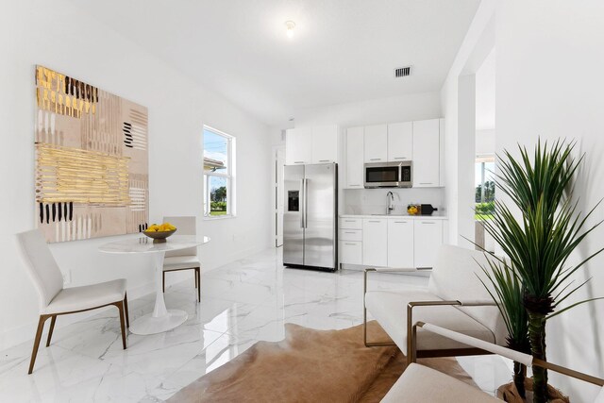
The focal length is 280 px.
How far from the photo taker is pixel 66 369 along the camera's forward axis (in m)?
1.93

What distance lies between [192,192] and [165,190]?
516 mm

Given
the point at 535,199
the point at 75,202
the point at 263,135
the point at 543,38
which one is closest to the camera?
the point at 535,199

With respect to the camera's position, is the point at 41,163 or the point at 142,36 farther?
the point at 142,36

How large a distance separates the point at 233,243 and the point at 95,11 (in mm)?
3753

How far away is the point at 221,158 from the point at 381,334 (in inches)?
162

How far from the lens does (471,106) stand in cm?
346

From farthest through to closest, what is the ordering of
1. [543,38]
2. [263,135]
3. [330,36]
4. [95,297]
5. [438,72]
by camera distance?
[263,135], [438,72], [330,36], [95,297], [543,38]

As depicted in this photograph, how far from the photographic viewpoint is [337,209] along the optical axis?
4797mm

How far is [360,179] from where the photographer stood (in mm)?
4945

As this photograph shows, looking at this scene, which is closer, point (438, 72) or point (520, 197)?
point (520, 197)

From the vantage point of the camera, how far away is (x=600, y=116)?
3.66 feet

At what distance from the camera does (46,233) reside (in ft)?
8.03

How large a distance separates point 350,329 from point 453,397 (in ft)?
5.11

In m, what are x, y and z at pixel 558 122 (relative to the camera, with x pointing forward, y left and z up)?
(1.41, -1.28, 0.40)

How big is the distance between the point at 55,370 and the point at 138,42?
10.9 ft

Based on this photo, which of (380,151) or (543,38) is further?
(380,151)

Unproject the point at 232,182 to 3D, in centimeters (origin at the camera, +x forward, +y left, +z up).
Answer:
(553, 136, 37)

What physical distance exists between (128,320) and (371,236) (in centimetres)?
341

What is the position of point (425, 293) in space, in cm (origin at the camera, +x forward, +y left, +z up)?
(215, -94, -70)

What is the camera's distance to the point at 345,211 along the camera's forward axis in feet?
17.2

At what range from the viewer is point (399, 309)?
5.92 feet

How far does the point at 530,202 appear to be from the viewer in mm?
1312
